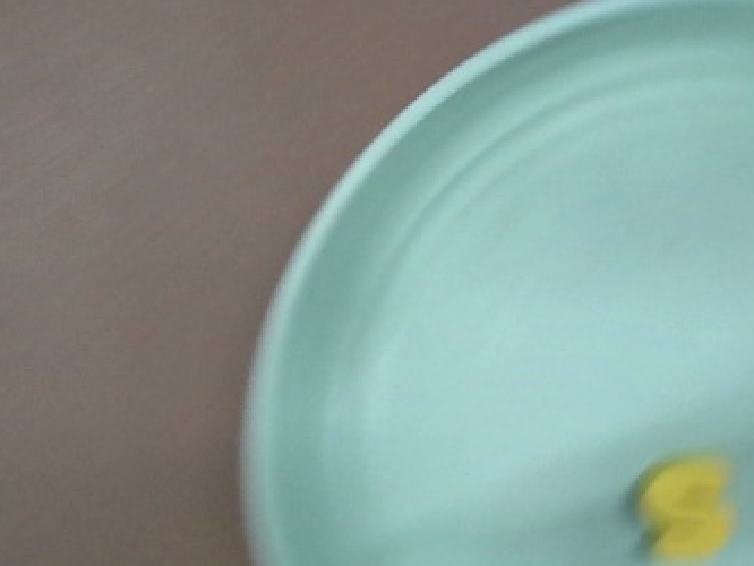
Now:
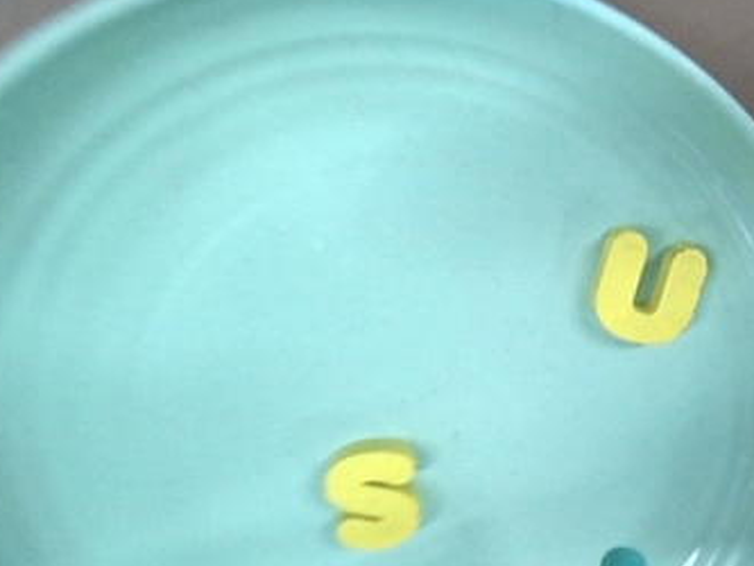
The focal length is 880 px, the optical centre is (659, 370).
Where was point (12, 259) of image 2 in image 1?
[379, 305]
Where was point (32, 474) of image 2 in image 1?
[390, 504]
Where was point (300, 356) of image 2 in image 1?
[615, 378]
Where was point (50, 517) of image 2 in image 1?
[404, 544]
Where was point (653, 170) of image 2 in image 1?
out of view
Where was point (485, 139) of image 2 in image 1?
out of view
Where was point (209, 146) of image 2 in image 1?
[537, 188]
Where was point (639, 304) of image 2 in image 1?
out of view
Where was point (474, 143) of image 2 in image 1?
out of view
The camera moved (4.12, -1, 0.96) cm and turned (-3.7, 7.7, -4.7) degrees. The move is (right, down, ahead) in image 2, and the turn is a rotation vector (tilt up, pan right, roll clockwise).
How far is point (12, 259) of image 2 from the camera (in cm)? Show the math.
Same point in image 1: (379, 305)
Lens distortion: too large to triangulate
Depth ≈ 16.4 cm
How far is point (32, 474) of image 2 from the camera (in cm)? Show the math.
Same point in image 1: (390, 504)
Lens distortion: too large to triangulate
Depth ≈ 17.9 cm
